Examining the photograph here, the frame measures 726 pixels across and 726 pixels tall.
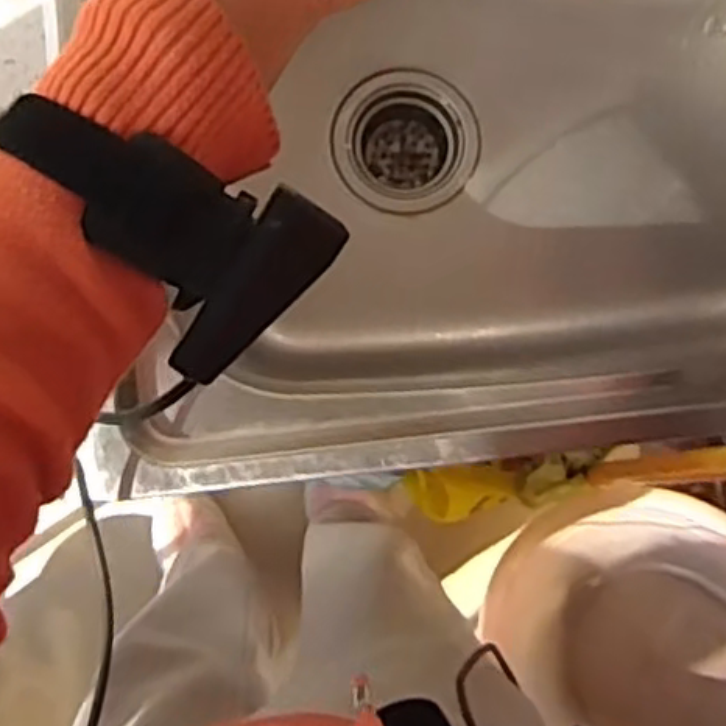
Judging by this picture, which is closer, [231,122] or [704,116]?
[231,122]

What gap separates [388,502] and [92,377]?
1092 millimetres

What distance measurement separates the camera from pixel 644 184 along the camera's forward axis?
2.251 feet

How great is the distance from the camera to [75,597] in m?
1.373

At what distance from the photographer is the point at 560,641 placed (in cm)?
136.8

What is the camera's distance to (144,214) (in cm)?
29.2

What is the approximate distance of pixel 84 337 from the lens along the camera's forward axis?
0.881ft

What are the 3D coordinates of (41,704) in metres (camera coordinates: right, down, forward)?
(-0.440, 0.450, 1.360)

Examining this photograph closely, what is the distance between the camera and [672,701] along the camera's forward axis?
1.327 meters

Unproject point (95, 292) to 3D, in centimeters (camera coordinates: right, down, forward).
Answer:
(-7.7, -2.1, 26.8)

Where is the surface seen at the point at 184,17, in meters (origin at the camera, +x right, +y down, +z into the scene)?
(-0.053, -0.103, 0.267)

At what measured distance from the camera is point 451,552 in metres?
1.288

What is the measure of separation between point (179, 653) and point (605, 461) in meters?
0.569

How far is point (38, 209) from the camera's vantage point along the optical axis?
25.5cm

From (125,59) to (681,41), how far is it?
1.817ft

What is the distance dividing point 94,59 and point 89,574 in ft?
3.958

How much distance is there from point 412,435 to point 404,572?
452 mm

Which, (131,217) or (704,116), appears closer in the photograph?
(131,217)

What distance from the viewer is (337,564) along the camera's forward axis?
110.3cm

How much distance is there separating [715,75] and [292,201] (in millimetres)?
521
